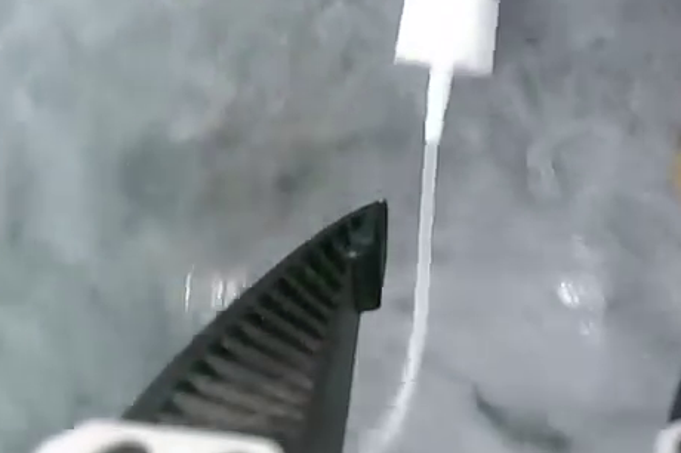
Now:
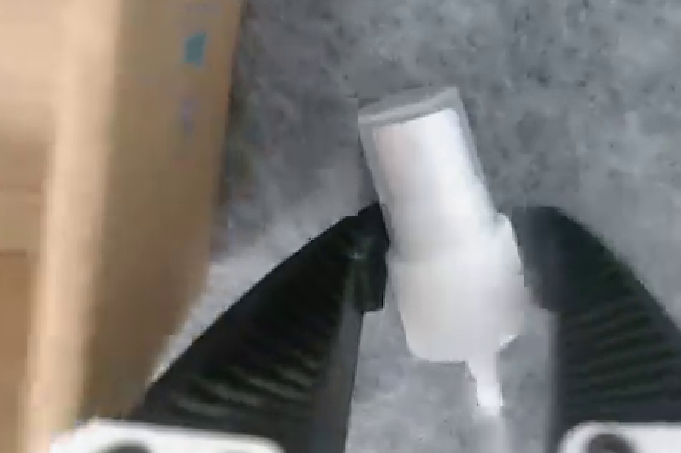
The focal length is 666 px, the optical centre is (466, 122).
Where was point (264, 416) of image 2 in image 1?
on the gripper
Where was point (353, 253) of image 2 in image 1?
on the gripper
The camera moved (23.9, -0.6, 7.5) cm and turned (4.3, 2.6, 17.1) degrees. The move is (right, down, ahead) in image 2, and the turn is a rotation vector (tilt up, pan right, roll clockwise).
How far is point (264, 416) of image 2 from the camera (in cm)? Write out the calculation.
Match in image 1: it moves with the camera, so can't triangulate
Estimated depth ~ 8.3 cm
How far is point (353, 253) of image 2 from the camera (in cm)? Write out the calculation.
Match in image 1: it moves with the camera, so can't triangulate
Estimated depth ~ 11.5 cm
